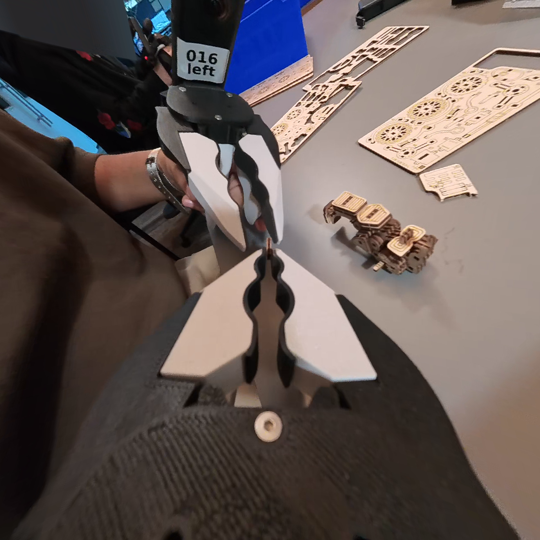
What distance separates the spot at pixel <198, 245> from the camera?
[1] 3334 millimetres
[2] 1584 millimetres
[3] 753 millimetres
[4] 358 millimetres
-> [2]
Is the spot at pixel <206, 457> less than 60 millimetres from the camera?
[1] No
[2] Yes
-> [2]
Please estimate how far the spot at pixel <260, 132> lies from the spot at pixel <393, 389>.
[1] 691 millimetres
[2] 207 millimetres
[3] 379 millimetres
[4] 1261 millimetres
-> [2]
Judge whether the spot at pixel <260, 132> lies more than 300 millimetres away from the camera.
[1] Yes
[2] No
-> [2]
